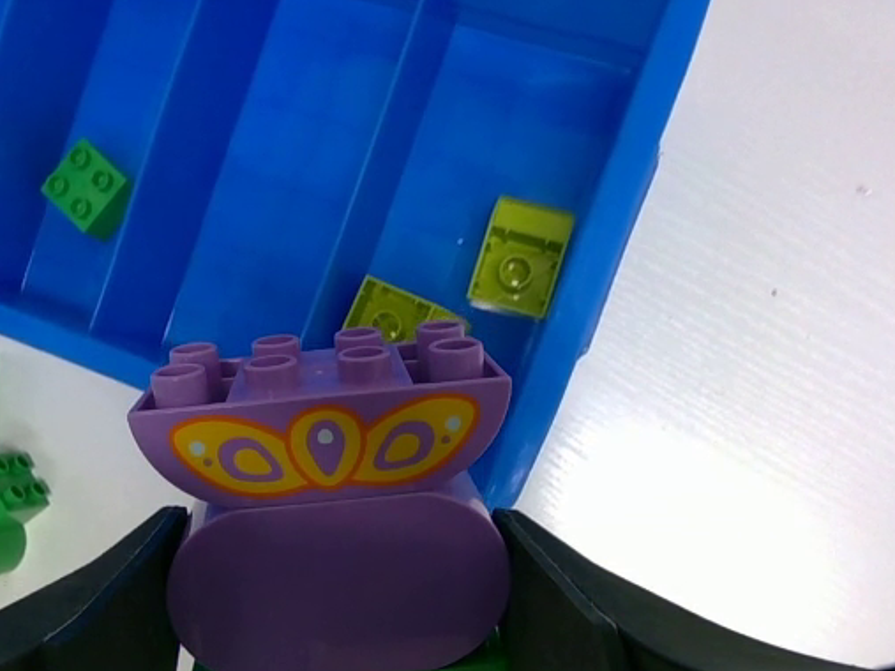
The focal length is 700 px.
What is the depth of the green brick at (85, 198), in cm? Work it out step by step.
Real size ≈ 3.3 cm
Edges: (67, 218), (115, 165)
Size in pixels = √((115 - 67)² + (218 - 165)²) = 72 px
Distance = focal length · real size / size in pixels = 700 · 3.3 / 72 = 32.1 cm
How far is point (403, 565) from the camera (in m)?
0.122
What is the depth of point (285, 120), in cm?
31.4
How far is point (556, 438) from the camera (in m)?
0.295
